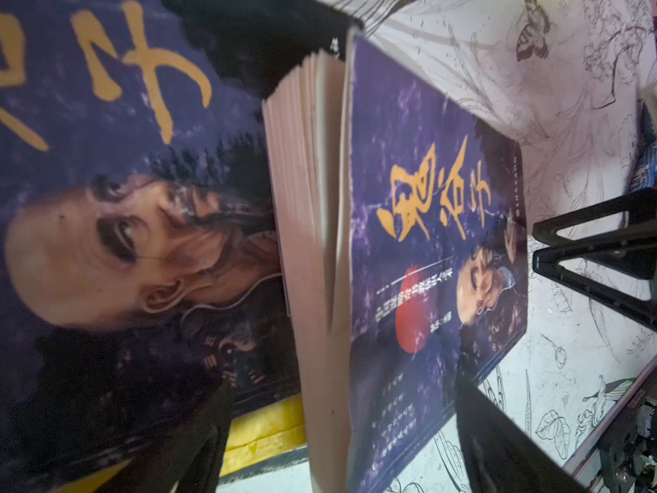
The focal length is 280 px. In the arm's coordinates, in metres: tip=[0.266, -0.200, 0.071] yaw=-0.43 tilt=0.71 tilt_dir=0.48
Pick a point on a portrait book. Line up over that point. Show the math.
Portrait book: at (433, 264)
Where the gripper would land: (340, 400)
Gap right in the image ≈ 0.050 m
Gap up in the image ≈ 0.043 m
Image right, in the arm's axes = (cos(yaw), sin(yaw)) = (cos(-0.43), sin(-0.43)) = (0.909, -0.417)
Image up, in the arm's axes = (-sin(yaw), cos(yaw)) = (0.417, 0.909)
Move = gap right * image right + gap up * image up = 0.050 * (0.909, -0.417) + 0.043 * (0.417, 0.909) = (0.063, 0.018) m
Target = tip + move = (0.266, -0.200) + (0.063, 0.018) = (0.329, -0.182) m
Length of the move = sqrt(0.063^2 + 0.018^2) = 0.066 m
Already lined up (within 0.02 m)? 0.066 >= 0.02, so no
